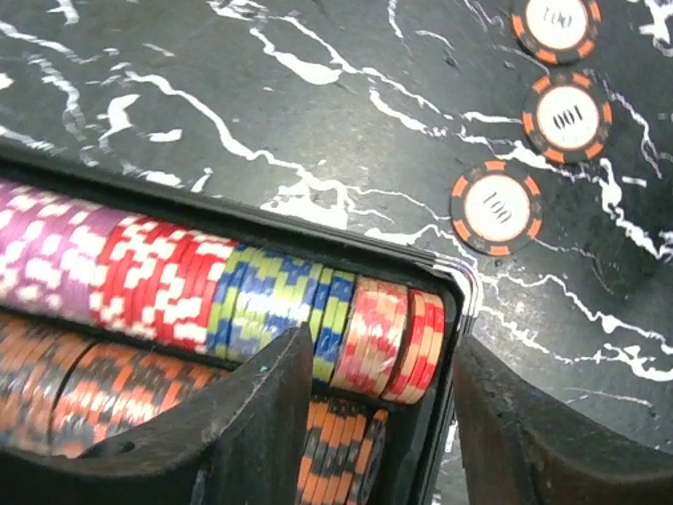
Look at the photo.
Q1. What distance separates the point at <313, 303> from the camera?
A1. 185 mm

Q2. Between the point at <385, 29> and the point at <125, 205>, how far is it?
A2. 128 mm

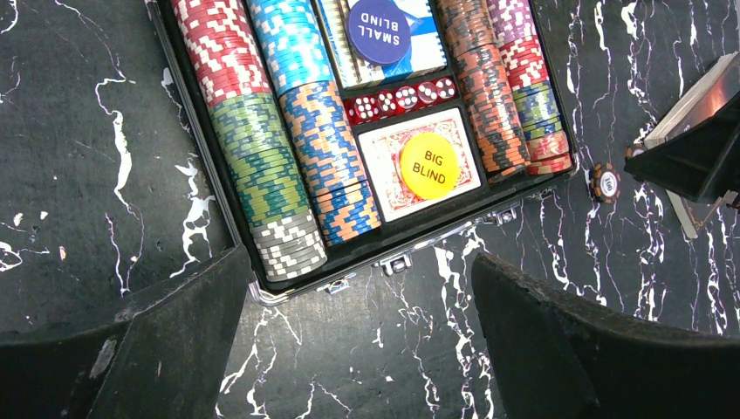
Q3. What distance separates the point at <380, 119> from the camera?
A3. 276 mm

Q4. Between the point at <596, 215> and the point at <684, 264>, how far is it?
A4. 173 mm

